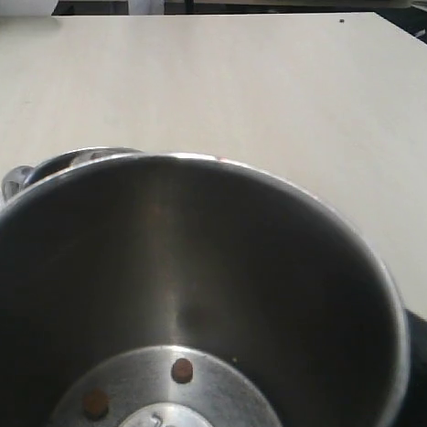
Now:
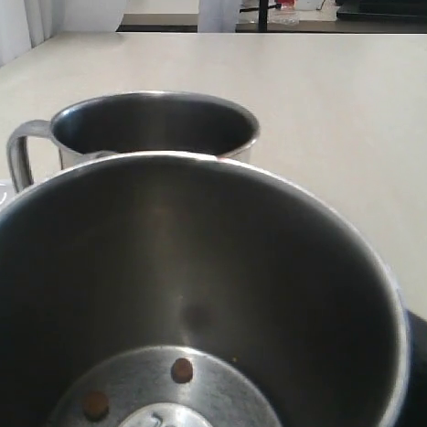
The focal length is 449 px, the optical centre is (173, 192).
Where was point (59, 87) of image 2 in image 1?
[13, 84]
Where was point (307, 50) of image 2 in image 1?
[231, 34]
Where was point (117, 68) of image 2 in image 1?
[62, 59]
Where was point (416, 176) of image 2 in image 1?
[315, 159]
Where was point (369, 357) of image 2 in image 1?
on the gripper
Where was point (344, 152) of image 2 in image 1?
[263, 140]
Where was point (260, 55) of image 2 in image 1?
[190, 40]
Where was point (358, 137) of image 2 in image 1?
[274, 126]
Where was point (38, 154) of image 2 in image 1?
[13, 158]
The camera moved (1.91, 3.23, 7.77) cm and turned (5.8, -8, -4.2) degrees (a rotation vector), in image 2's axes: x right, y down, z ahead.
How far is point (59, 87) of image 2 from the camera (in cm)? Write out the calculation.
In image 1: (13, 84)
Lens distortion: small
Corrected for the turn = (13, 84) rotated by (-5.8, 8, 4.2) degrees = (89, 126)
Disparity in y = 126 - 87 = 39 px
Pixels from centre = 126 - 192 = -66 px
Depth = (focal length * move down - pixels from centre * move ahead) / disparity = (449 * 3.23 - (-66) * 7.77) / 39 = (1450.27 - (-512.82)) / 39 = 1963.09 / 39 = 50.3 cm
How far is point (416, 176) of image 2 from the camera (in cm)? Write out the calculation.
In image 1: (315, 159)
Lens distortion: small
Corrected for the turn = (315, 159) rotated by (-5.8, 8, 4.2) degrees = (388, 217)
Disparity in y = 217 - 176 = 41 px
Pixels from centre = 217 - 192 = 25 px
Depth = (focal length * move down - pixels from centre * move ahead) / disparity = (449 * 3.23 - 25 * 7.77) / 41 = (1450.27 - 194.25) / 41 = 1256.02 / 41 = 30.6 cm
